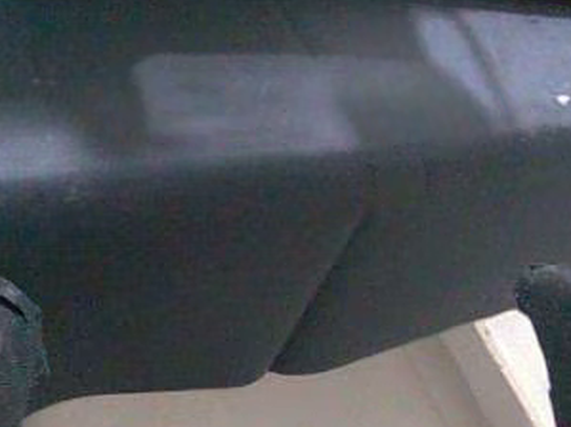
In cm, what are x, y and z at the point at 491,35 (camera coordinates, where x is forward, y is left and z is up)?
(31.9, -8.2, 7.1)

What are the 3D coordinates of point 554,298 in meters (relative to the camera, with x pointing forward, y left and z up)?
(0.101, -0.034, -0.011)

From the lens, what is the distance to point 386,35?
0.286 m

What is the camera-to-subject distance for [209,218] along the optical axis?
22.4 centimetres

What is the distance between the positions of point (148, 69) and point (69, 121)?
33mm

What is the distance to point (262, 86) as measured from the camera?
9.55 inches

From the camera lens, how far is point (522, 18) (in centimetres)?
33.9

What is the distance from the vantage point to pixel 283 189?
23.2 cm

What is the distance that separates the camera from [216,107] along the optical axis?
0.229m

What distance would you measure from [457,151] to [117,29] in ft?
0.400

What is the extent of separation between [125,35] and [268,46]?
4.9 cm

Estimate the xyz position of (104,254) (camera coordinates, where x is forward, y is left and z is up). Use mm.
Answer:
(214, 51, -11)

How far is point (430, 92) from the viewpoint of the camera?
0.917 feet

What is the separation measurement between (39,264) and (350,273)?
12.7 centimetres

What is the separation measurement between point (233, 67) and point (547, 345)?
6.33 inches

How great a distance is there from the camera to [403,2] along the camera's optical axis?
30.3 cm

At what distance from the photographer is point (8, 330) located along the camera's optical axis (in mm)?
85

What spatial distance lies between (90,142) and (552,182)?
20.1 centimetres
